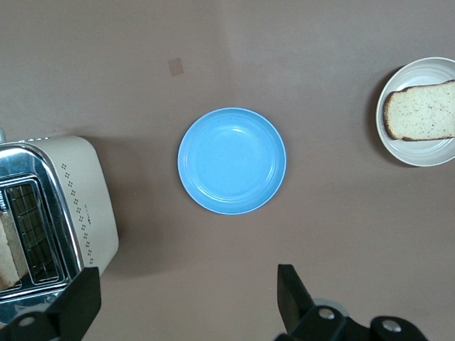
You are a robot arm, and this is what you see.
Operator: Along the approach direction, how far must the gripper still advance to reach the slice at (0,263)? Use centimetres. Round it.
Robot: 20 centimetres
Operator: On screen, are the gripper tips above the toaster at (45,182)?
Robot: No
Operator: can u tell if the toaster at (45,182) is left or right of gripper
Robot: Left
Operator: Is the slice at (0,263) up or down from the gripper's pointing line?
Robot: Down
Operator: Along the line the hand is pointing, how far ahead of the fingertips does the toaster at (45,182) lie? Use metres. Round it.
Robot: 0.23 metres
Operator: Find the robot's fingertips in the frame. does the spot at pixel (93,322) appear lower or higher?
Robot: Lower
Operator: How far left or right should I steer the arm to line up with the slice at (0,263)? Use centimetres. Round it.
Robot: 25 centimetres left
